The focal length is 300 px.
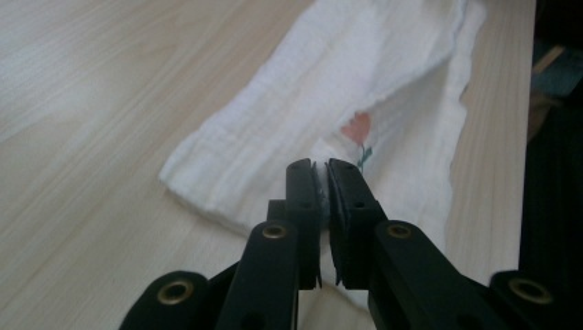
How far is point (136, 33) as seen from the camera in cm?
21.6

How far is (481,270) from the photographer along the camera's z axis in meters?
0.15

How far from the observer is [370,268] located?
76 millimetres

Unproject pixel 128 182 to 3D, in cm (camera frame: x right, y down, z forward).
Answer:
(-8.5, 0.9, 15.5)

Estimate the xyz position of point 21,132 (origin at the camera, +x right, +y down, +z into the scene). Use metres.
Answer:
(-0.151, -0.018, 0.165)

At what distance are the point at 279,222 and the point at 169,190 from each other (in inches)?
3.84

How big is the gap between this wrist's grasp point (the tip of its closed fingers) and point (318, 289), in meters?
0.05

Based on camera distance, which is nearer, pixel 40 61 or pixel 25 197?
pixel 25 197

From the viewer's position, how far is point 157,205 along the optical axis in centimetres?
15.0

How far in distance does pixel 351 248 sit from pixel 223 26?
0.684 feet

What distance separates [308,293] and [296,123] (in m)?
0.09

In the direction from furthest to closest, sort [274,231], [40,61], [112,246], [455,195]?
[40,61] > [455,195] > [112,246] > [274,231]

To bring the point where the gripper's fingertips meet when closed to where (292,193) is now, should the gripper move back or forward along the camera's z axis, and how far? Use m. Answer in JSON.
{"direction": "back", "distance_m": 0.026}

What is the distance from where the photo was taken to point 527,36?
24.9 cm

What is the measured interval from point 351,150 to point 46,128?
17.2 centimetres

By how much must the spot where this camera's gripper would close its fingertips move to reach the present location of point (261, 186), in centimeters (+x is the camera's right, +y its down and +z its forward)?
(-2.4, 0.3, 3.5)

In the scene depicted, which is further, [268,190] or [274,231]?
[268,190]

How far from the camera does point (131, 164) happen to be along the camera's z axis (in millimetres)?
160

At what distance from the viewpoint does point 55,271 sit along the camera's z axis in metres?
0.13

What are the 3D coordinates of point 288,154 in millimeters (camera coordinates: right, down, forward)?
(-2, -6, 164)

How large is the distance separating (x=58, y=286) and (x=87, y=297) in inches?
0.55

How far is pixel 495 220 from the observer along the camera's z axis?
0.16 metres

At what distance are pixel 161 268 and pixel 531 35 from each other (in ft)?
1.07

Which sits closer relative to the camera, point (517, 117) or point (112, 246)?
point (112, 246)

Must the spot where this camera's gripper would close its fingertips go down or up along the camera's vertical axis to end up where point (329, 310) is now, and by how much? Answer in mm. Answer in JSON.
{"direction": "down", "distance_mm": 57}

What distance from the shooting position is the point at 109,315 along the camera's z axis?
0.405 ft

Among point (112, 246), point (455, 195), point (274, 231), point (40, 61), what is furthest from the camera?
point (40, 61)
